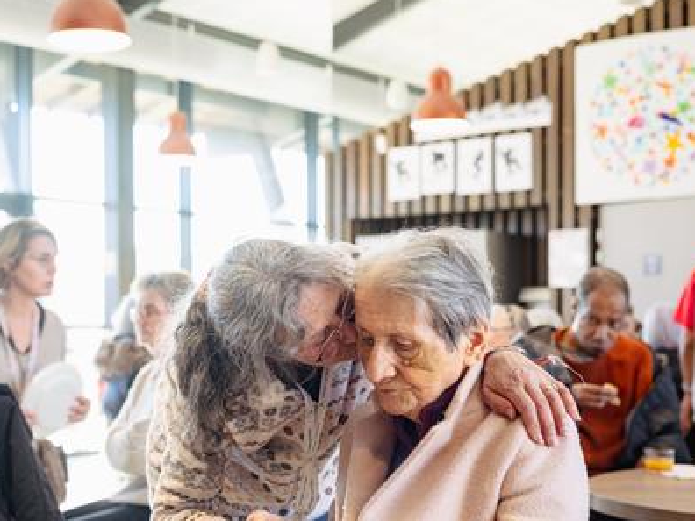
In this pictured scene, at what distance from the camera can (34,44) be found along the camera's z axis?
28.0ft

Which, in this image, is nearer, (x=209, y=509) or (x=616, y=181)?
(x=209, y=509)

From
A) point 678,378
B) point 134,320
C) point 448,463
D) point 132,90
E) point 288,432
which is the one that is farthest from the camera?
point 132,90

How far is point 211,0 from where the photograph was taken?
396 inches

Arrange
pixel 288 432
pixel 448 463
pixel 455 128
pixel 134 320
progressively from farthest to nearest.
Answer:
pixel 455 128 > pixel 134 320 > pixel 288 432 > pixel 448 463

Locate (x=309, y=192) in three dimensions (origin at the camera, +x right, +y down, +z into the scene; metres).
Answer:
(-0.48, -0.87, 12.75)

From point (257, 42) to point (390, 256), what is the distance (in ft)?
32.9

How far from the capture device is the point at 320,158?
12.8m

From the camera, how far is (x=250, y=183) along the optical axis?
40.2ft

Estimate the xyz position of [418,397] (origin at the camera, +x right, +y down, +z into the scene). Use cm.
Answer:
(11, 22, 160)

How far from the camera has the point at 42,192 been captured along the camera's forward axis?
9.65 m

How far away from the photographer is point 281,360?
190 cm

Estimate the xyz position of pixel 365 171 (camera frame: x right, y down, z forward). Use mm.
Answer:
(195, -953, 10730)

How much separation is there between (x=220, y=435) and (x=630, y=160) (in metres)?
7.37

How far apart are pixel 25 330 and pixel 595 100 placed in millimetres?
6309

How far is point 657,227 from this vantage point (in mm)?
8484

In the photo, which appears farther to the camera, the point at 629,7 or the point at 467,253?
the point at 629,7

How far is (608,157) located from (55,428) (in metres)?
6.38

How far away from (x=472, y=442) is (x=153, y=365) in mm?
1930

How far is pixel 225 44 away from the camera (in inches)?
405

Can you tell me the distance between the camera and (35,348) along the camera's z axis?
12.9 ft

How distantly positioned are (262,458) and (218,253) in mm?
426

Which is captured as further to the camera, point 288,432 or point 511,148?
point 511,148
